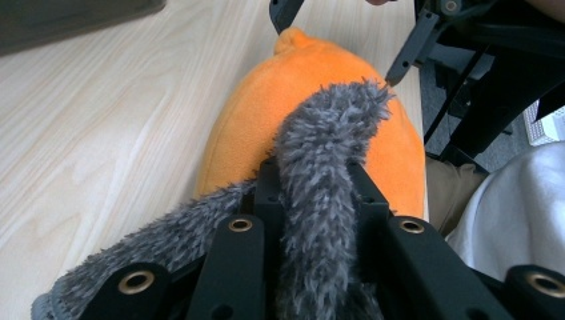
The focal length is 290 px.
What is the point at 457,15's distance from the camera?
15.3 centimetres

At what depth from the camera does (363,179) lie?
0.09m

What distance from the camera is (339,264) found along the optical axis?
0.07 m

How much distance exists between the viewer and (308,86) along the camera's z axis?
119mm

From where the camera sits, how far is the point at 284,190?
82 mm

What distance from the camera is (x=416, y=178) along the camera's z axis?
0.13m

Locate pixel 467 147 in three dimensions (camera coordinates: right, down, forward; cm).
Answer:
(32.4, -2.3, 50.5)

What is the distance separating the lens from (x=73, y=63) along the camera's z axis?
23.7 cm

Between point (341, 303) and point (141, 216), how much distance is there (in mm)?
159

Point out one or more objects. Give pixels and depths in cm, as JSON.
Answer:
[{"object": "orange plush toy", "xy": [313, 74], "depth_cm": 12.5}]

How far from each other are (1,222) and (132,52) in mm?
160

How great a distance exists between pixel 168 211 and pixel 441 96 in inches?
57.18

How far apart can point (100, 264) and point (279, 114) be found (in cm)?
7.4

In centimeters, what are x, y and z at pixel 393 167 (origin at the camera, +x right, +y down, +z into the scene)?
(4.7, 0.3, 12.3)

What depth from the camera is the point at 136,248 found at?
0.09m

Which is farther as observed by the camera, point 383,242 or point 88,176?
point 88,176

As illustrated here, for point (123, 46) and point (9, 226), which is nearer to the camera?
point (9, 226)

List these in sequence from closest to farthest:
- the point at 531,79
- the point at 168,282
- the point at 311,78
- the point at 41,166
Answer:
the point at 168,282 → the point at 311,78 → the point at 41,166 → the point at 531,79
